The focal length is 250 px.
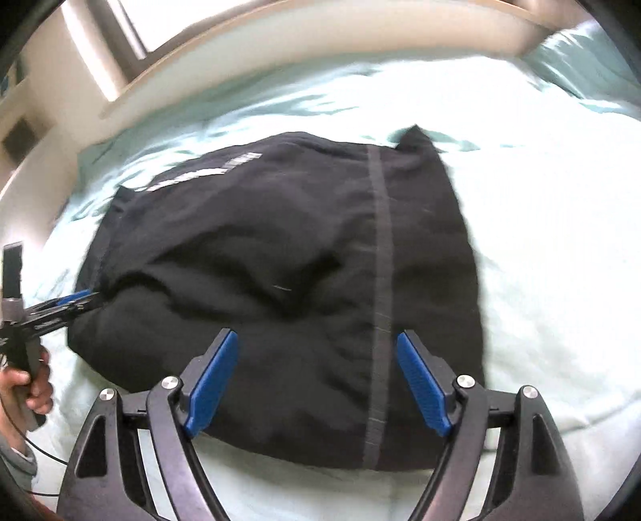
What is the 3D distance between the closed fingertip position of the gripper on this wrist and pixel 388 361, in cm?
4.7

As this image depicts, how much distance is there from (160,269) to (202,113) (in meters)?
0.524

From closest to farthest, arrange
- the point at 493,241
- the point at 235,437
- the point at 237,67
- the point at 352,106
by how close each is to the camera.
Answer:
1. the point at 235,437
2. the point at 493,241
3. the point at 352,106
4. the point at 237,67

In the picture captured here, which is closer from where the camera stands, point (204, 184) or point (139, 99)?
point (204, 184)

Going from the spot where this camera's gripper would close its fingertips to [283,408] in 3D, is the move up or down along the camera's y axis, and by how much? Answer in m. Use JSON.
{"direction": "down", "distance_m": 0.057}

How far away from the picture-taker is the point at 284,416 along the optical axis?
0.140 meters

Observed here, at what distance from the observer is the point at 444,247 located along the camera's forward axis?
167mm

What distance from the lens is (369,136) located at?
0.295 metres

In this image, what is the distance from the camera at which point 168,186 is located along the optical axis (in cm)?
23.3

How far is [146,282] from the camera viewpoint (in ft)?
0.587

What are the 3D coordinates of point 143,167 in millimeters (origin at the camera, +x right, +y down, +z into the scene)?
(-443, -252, 470)

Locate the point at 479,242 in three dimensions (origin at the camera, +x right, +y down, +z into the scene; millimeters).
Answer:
(145, -23, 190)

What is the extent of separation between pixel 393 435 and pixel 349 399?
37 millimetres

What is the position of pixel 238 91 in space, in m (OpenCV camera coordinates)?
(-0.194, -0.425, 0.468)

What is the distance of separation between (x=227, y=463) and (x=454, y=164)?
1.227ft

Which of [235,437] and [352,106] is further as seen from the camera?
[352,106]

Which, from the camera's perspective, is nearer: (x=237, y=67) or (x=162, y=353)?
(x=162, y=353)

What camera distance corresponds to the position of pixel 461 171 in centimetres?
22.7

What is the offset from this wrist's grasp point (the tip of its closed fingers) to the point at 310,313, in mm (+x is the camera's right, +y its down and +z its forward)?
(-7, -4, 44)

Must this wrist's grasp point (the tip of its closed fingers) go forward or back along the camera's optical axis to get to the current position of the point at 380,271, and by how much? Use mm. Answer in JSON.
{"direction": "forward", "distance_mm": 43}

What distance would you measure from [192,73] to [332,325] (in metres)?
0.751

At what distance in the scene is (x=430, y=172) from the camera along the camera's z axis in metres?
0.210

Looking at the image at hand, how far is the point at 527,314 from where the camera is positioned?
14.4 cm

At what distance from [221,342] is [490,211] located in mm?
248

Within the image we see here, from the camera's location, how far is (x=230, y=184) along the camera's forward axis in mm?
199

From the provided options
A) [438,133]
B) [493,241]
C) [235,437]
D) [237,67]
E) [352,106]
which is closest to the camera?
[235,437]

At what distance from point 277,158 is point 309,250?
0.342 ft
